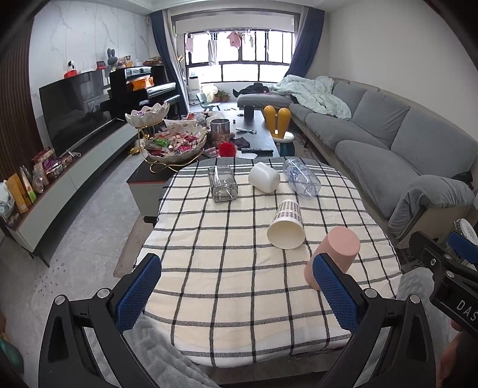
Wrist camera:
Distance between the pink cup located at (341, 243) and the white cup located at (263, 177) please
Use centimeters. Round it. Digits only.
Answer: 27
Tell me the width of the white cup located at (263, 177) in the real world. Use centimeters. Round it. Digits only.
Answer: 8
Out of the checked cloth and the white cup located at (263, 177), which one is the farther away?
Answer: white cup
